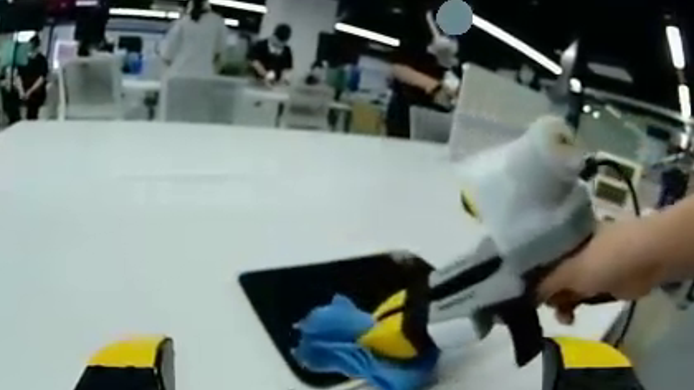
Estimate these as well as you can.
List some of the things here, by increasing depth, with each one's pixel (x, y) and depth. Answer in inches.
- black tablet: [280, 298], 11.9 in
- white office chair: [491, 109], 51.8 in
- white office chair: [91, 86], 62.6 in
- white office chair: [182, 98], 66.1 in
- white office chair: [427, 124], 70.0 in
- black monitor: [90, 25], 78.5 in
- white office chair: [306, 108], 139.9 in

